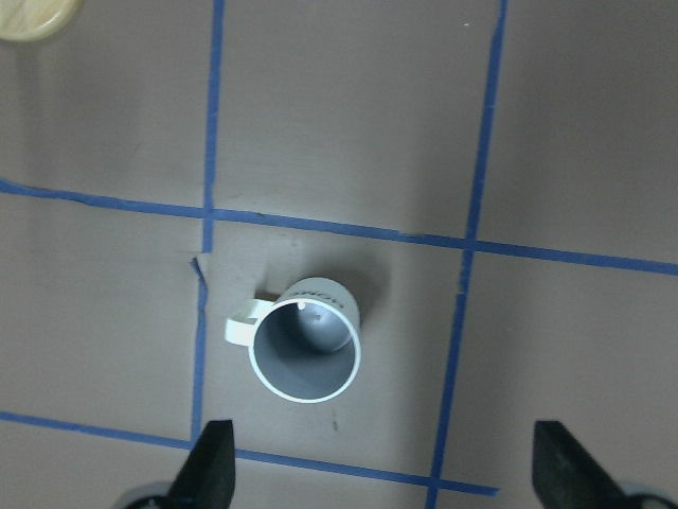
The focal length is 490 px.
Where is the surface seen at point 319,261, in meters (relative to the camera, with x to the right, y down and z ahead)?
(-0.021, 0.005, 0.456)

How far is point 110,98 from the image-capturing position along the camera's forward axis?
1.453ft

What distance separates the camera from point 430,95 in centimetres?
42.6

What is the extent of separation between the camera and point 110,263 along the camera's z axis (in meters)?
0.47

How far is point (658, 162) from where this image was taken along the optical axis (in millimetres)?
422

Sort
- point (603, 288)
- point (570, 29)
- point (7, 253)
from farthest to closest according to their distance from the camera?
1. point (7, 253)
2. point (603, 288)
3. point (570, 29)

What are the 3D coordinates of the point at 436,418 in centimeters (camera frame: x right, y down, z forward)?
(9.1, 15.5, 47.2)

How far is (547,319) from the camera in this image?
450 mm

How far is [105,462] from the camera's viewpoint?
0.50 meters

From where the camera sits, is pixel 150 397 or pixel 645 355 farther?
pixel 150 397

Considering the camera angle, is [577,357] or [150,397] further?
[150,397]

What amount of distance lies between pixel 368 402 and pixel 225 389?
140 millimetres

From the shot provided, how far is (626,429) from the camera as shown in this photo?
1.513 feet

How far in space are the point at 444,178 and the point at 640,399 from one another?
0.28 meters

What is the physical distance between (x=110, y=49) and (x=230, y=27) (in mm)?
110

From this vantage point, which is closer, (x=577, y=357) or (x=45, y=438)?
(x=577, y=357)

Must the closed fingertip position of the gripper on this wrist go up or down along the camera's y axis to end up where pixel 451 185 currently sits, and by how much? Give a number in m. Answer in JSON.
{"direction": "up", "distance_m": 0.121}

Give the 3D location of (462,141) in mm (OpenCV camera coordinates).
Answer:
(105, -101, 430)

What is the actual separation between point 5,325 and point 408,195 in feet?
1.36

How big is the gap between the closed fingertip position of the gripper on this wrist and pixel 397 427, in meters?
0.34

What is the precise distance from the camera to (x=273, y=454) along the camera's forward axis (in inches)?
19.23

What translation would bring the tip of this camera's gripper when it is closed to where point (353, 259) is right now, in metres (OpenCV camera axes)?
(-0.002, -0.055, 0.293)

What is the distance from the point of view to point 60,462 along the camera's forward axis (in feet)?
1.66

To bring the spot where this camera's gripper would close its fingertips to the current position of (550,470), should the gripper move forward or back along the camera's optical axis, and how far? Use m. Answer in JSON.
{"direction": "back", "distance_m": 0.027}

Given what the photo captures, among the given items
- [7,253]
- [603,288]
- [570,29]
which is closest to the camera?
[570,29]

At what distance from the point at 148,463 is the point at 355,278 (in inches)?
11.24

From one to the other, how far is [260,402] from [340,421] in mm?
81
